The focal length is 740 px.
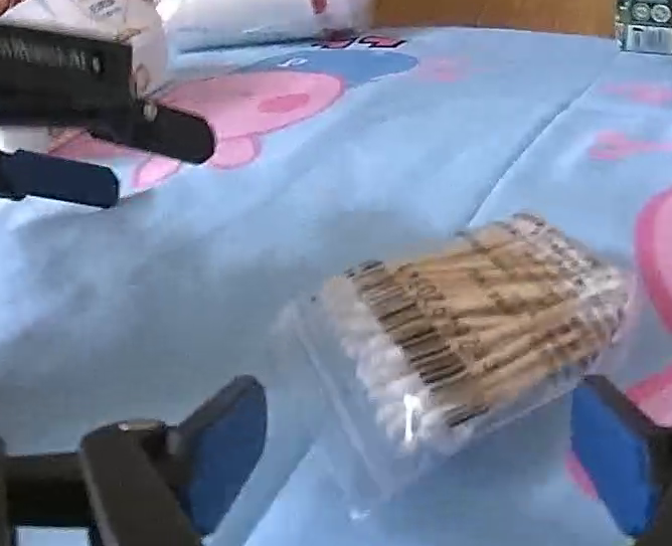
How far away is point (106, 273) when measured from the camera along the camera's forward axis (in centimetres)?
28.2

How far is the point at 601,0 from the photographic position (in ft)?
1.728

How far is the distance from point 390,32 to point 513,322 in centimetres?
44.1

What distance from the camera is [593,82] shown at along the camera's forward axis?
0.396m

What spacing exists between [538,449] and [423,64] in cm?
32.6

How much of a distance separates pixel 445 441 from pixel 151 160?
276 mm

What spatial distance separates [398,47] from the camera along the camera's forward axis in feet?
1.645

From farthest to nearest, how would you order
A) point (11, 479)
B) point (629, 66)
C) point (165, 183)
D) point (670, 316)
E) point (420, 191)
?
point (629, 66) → point (165, 183) → point (420, 191) → point (670, 316) → point (11, 479)

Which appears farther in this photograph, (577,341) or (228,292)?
(228,292)

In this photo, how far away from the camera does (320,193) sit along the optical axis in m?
0.311

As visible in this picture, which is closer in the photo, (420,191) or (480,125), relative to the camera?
(420,191)

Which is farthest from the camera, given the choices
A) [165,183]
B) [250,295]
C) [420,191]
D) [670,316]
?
[165,183]

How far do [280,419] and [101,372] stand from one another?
0.067 metres

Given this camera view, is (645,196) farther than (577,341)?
Yes

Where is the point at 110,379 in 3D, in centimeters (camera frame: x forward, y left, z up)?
(22.8, 7.1, -3.4)

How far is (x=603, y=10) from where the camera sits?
52.9cm

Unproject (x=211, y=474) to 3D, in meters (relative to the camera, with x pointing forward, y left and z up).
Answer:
(0.105, 0.018, -0.029)

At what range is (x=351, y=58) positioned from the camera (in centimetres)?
48.3

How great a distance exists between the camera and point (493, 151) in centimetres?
32.4

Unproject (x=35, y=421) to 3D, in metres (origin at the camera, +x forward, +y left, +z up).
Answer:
(0.215, 0.093, -0.046)

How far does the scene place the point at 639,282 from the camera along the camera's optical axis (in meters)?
0.218

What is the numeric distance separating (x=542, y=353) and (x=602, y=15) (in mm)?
470

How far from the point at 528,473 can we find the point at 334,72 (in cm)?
34.2
